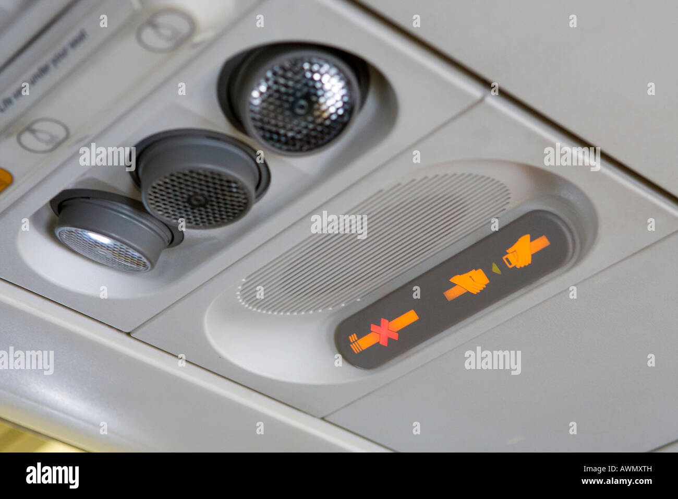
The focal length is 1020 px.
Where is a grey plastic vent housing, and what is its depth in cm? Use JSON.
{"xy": [198, 178], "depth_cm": 34.4}
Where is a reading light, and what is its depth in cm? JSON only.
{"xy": [292, 94], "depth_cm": 32.0}
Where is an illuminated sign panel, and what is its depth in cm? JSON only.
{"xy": [457, 290], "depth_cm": 40.6}
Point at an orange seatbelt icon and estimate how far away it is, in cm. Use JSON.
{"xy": [509, 259], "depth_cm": 39.2}
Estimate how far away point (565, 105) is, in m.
0.329
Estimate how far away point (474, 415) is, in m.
0.484
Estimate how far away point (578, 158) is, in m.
0.346
